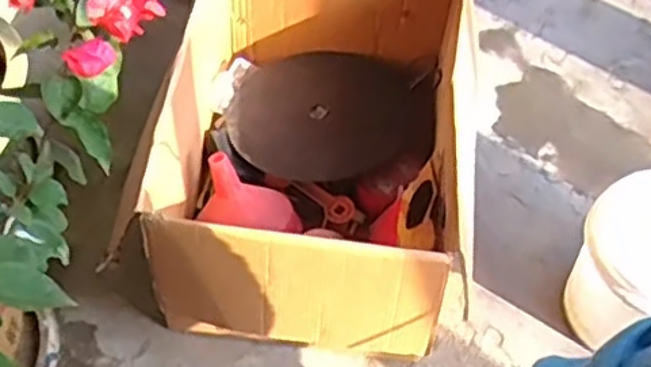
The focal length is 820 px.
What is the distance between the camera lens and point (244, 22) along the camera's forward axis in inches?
52.04

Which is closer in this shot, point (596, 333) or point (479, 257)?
point (596, 333)

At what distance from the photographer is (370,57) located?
1.34 metres

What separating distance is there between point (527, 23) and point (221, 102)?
24.22 inches

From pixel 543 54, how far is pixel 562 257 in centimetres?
42.1

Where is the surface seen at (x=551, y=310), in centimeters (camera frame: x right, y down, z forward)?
(32.0, 18.0, 115.3)

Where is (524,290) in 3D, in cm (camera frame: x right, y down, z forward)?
(28.3, 15.2, 115.9)

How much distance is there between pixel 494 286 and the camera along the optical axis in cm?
115.9

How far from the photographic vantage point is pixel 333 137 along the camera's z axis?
1265 mm

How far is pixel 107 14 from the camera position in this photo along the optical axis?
0.78 meters

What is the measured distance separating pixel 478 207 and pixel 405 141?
0.502 ft

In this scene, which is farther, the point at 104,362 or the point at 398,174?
the point at 398,174

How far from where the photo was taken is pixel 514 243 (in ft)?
3.86

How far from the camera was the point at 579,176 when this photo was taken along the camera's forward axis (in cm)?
128.4

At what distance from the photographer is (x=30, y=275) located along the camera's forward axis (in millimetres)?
624

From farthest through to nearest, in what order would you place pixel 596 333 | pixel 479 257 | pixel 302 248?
pixel 479 257, pixel 596 333, pixel 302 248

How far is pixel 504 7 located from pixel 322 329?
0.84m

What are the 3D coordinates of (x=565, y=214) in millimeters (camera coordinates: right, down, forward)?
(365, 48, 1244)

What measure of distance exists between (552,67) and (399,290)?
69.2 centimetres

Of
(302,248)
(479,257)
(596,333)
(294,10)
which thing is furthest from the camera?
(294,10)

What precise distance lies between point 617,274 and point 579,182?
323 millimetres

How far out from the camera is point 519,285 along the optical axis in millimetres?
1159
